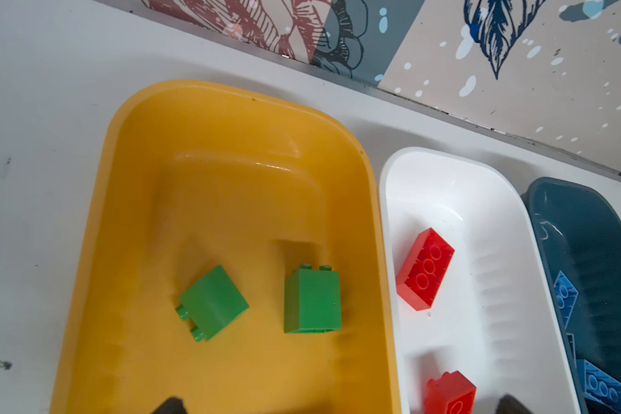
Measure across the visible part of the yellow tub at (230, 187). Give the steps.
True size ≈ 16.2 cm
Edge pixels: (73, 293), (388, 311)
Size in pixels = √((388 − 73)² + (311 − 293)²) = 316 px
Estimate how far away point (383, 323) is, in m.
0.199
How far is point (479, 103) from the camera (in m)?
0.435
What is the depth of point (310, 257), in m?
0.261
